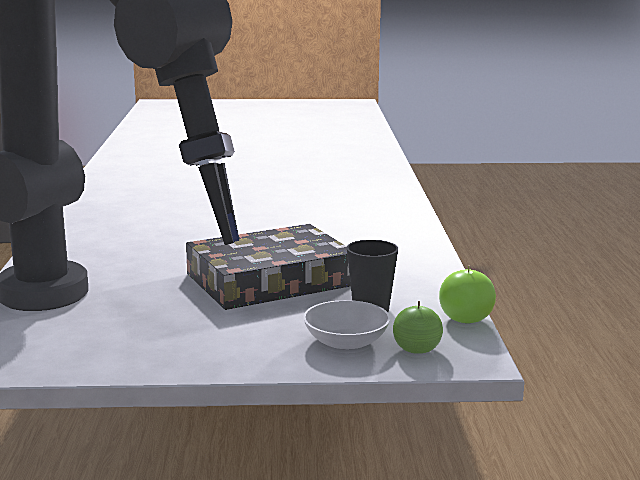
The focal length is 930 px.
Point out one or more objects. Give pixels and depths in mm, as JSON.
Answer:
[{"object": "bowl", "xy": [346, 323], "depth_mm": 1283}]

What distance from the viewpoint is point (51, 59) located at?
1.268 m

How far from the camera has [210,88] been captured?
295.0 centimetres

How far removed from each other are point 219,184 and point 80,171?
0.309 meters

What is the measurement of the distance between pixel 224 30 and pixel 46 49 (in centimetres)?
26.0

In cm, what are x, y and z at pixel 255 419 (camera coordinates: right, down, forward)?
(-19.7, 54.9, 284.5)

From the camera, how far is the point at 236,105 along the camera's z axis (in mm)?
2862

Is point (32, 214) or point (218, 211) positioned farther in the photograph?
point (32, 214)

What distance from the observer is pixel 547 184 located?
213.57 inches

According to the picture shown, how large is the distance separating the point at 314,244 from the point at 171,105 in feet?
5.012

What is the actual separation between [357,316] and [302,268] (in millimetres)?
143

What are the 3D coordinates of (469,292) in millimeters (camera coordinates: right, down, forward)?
(204, 72, 1268)

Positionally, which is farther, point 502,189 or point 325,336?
point 502,189

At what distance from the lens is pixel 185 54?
112.9cm

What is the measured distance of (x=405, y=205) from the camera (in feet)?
6.079

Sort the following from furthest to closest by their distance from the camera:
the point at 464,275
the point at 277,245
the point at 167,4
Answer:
the point at 277,245
the point at 464,275
the point at 167,4

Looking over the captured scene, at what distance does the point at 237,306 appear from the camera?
135.6 centimetres

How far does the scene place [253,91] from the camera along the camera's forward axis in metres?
2.958
